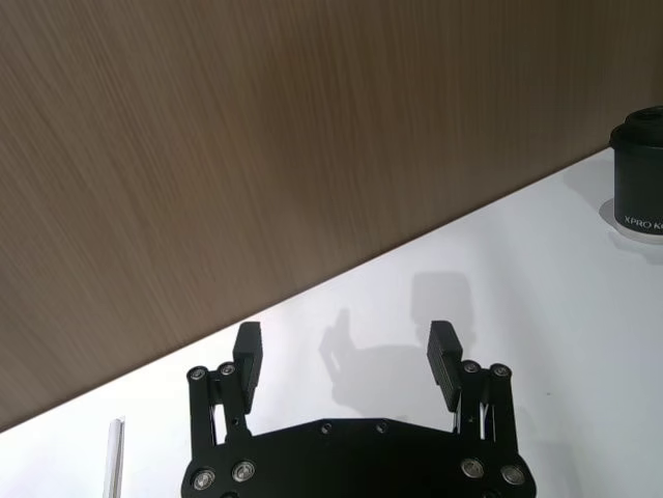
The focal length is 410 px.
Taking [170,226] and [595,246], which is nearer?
[170,226]

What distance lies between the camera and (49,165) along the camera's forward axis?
284 millimetres

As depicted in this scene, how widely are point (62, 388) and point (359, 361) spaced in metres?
0.26

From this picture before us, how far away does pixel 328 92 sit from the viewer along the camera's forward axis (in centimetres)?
35.7

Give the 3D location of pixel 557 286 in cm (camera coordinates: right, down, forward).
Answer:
(19.3, 3.0, 34.3)

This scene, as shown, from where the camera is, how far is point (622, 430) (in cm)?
23.1

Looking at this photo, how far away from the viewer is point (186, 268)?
0.36 m

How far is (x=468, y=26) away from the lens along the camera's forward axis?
1.297 feet

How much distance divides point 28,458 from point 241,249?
0.744ft

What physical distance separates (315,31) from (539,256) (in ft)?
0.93

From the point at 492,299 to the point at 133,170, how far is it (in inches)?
12.14

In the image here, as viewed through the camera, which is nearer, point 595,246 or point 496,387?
point 496,387

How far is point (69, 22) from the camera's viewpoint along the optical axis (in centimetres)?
26.0

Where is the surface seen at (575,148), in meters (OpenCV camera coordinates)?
(0.326, -0.136, 0.538)

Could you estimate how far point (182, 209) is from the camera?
33.7cm

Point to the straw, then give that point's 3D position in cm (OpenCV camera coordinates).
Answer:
(114, 457), at (-15.2, 14.5, 28.5)

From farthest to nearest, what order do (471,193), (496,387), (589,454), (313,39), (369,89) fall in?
(471,193), (369,89), (313,39), (589,454), (496,387)

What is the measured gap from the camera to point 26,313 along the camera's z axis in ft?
1.03
